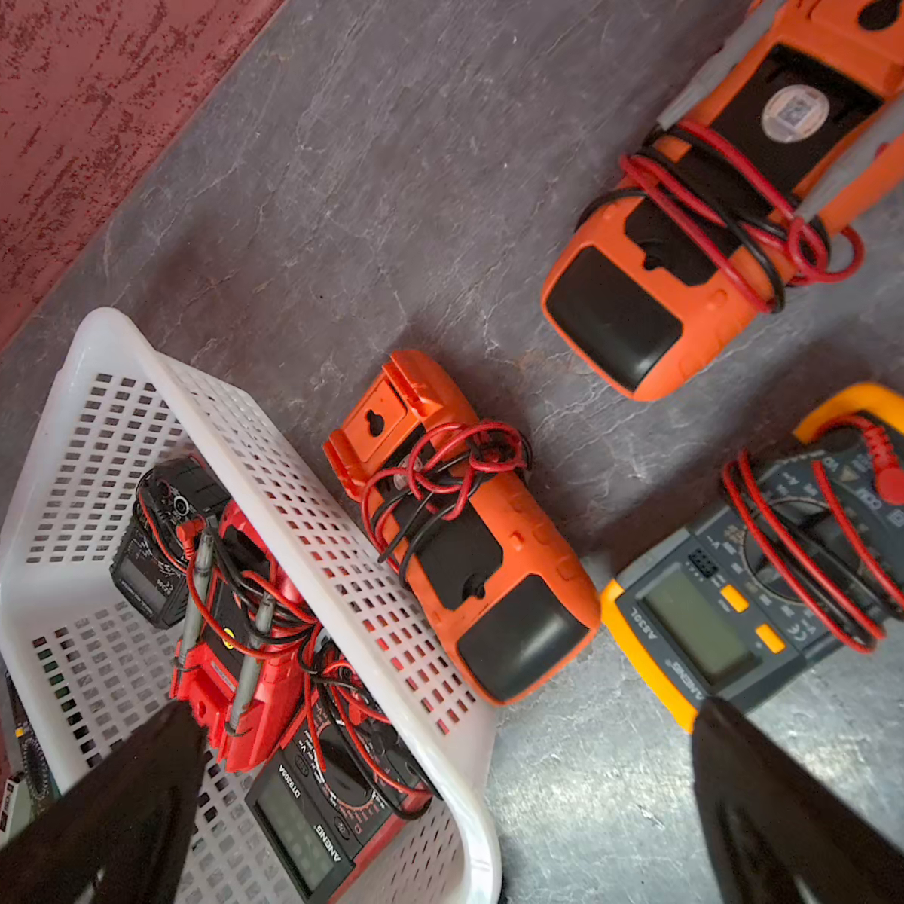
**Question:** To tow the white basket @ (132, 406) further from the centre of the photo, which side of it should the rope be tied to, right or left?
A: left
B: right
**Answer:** A

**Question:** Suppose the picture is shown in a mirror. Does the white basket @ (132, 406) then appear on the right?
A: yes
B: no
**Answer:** A

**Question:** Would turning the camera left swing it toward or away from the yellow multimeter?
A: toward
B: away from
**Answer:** B

